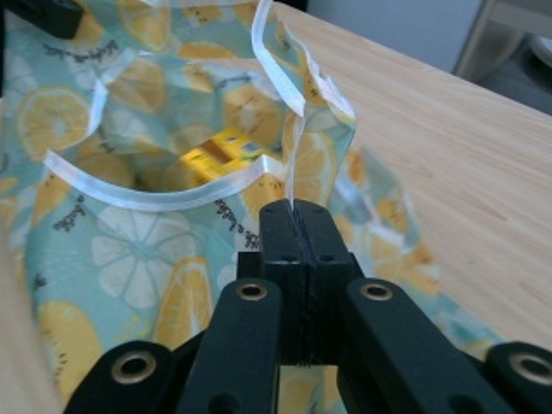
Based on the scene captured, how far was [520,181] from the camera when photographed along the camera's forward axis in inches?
14.21

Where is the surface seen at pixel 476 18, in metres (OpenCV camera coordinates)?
(0.650, -0.613, 1.239)

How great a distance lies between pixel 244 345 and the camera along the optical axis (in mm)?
57

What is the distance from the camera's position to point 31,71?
19.9 cm

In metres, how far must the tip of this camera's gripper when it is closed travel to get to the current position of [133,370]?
0.06

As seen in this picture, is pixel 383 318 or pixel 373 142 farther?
pixel 373 142

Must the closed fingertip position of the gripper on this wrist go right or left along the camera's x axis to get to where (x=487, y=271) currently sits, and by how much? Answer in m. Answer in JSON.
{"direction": "right", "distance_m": 0.159}

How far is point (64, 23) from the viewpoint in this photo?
20.3 centimetres

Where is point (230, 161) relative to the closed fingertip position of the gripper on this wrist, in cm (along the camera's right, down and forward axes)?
(-2.9, -3.2, 9.7)

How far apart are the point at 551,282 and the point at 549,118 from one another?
23.3cm

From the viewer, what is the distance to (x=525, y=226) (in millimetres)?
325

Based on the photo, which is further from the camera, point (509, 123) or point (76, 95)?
point (509, 123)

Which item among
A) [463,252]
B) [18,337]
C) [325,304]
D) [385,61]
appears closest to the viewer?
[325,304]

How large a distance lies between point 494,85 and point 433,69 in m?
1.28

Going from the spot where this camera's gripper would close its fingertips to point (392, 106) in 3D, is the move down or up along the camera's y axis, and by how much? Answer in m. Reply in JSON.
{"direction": "up", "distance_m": 0.123}

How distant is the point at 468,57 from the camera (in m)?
1.34

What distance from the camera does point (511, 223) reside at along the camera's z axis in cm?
32.8

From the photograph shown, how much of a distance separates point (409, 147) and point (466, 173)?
5.9cm

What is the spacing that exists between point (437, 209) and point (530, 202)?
0.09m

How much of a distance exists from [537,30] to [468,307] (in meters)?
1.29

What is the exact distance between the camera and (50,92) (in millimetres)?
201

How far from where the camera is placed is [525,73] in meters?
1.60

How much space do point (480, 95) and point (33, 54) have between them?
462mm

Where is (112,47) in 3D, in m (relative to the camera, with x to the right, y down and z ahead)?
(-0.094, -0.092, 0.211)

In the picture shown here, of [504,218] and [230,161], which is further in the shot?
[504,218]

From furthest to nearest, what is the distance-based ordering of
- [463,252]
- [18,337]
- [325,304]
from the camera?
[463,252] > [18,337] > [325,304]

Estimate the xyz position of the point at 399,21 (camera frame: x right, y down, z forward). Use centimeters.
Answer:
(44.9, -67.8, 138.5)
